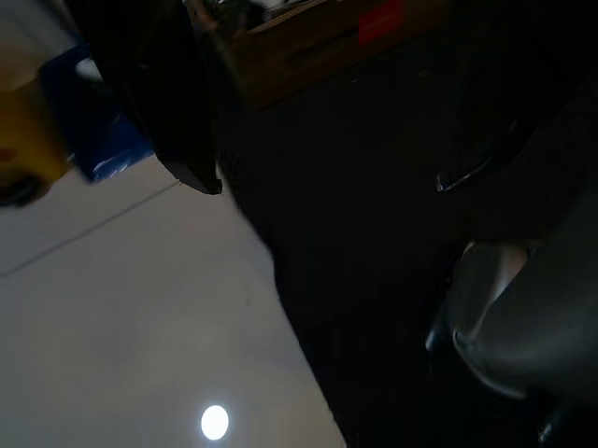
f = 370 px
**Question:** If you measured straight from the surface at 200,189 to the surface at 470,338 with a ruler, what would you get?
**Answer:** 257 millimetres

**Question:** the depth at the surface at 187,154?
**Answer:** 86 millimetres

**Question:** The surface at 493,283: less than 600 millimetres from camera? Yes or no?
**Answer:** Yes

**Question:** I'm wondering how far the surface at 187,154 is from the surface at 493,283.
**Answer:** 264 millimetres

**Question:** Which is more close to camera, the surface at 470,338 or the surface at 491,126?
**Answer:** The surface at 491,126

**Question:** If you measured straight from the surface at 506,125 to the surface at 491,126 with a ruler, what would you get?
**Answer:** 4 millimetres

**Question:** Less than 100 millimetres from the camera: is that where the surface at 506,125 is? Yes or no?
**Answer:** Yes

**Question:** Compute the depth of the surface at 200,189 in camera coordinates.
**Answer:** 100 millimetres

